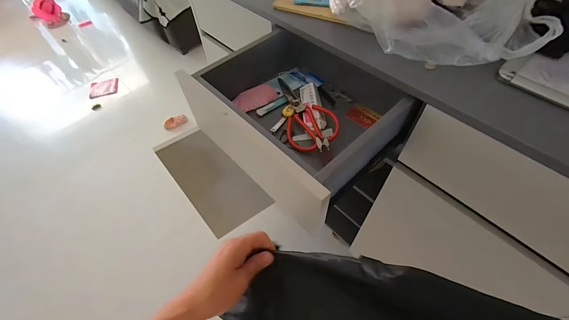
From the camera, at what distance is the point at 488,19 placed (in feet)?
1.585

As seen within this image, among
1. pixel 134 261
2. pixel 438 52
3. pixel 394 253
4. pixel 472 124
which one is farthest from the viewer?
pixel 134 261

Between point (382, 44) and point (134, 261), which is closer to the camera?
point (382, 44)

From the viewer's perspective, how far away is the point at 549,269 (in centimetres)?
47.5

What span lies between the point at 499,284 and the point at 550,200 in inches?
7.85

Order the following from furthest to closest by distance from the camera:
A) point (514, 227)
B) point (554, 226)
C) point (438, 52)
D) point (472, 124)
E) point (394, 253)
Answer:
point (394, 253), point (514, 227), point (554, 226), point (438, 52), point (472, 124)

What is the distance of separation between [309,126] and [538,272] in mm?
509

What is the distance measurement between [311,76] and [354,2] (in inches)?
8.29

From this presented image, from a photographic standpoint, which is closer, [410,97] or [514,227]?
[410,97]

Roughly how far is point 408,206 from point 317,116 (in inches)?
16.65

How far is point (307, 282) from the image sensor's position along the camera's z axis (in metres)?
0.303

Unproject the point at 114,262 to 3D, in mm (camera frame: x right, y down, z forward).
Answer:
(-998, 598, 1549)

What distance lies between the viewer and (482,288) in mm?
584

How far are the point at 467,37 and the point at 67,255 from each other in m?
2.191

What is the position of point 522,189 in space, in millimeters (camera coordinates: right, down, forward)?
(524, 64, 581)

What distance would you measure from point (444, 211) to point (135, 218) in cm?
154.3

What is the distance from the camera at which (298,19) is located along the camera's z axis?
629mm

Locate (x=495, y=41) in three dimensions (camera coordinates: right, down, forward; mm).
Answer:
(380, -214, 476)

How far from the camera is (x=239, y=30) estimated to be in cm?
81.4

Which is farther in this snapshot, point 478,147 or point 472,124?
point 478,147

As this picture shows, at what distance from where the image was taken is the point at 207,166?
766 mm

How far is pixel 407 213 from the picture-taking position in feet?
2.560

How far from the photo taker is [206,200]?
80.1 centimetres
